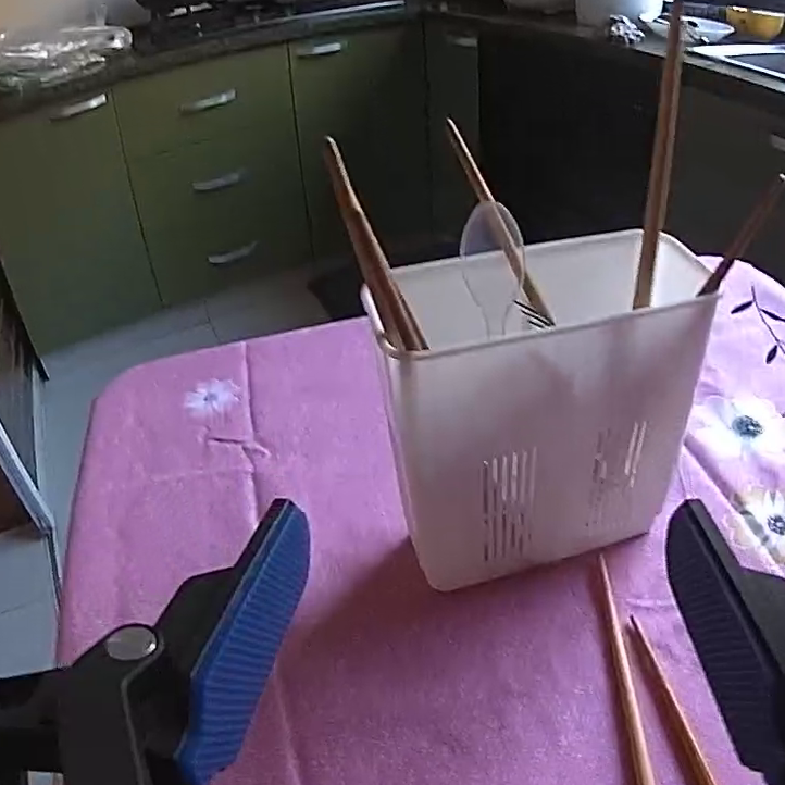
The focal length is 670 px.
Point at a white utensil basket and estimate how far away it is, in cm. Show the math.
Pixel: (537, 446)
Endpoints: (390, 435), (698, 374)
Apparent span = sqrt((698 - 390)^2 + (435 - 374)^2) = 314 px
Actual span: about 13.4 cm
Distance from the camera = focal length * actual span / apparent span = 670 * 13.4 / 314 = 28.6 cm
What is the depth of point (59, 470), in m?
1.323
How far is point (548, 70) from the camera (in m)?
1.355
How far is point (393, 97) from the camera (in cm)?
177.6
